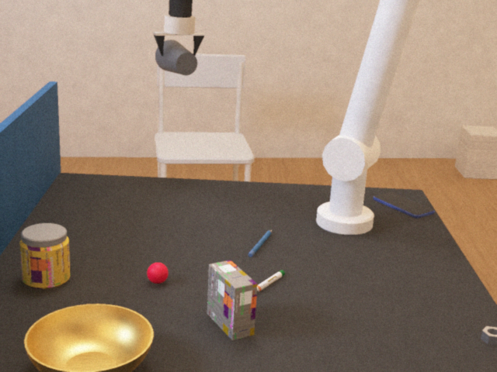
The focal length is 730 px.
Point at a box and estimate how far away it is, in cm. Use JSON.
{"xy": [231, 299], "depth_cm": 119.8}
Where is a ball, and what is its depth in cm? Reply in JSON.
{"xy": [158, 273], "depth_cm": 136.7}
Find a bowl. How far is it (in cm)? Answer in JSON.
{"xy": [89, 339], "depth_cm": 117.5}
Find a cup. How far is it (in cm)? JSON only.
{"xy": [176, 58], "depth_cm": 173.4}
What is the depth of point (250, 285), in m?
1.196
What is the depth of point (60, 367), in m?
1.111
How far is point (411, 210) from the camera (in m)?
1.793
